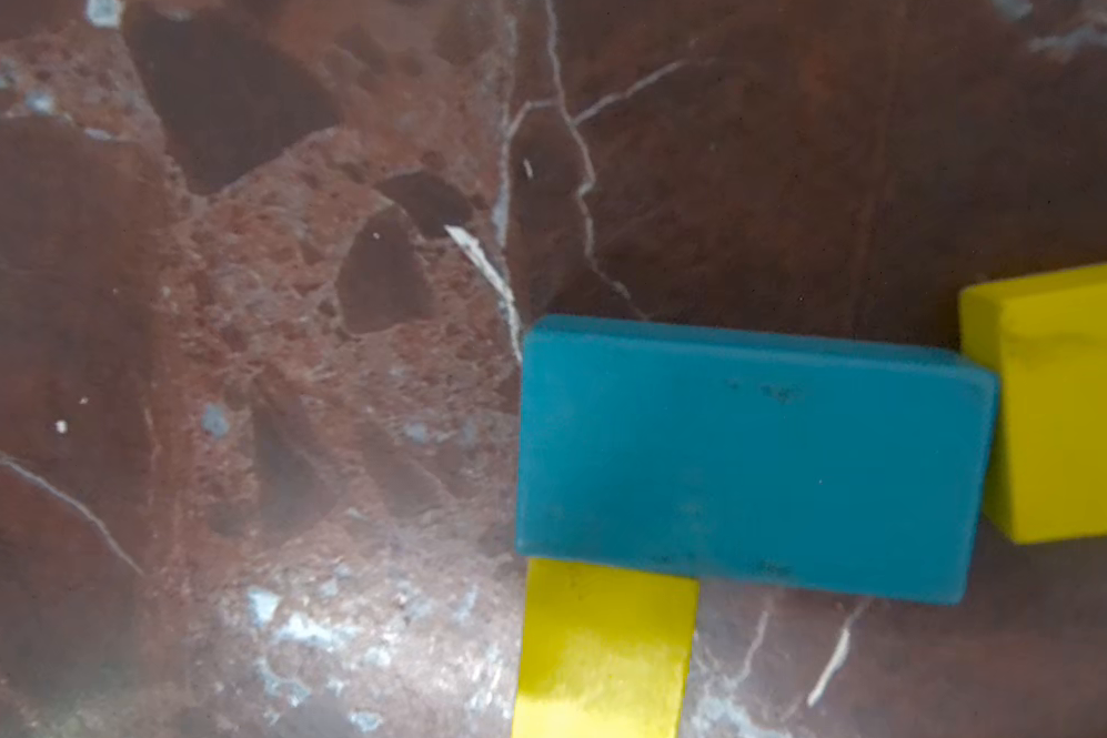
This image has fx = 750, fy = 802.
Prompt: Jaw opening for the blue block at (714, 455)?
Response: 3.1cm

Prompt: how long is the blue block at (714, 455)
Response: 6.0cm

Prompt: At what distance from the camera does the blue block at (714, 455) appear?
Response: 9.7cm

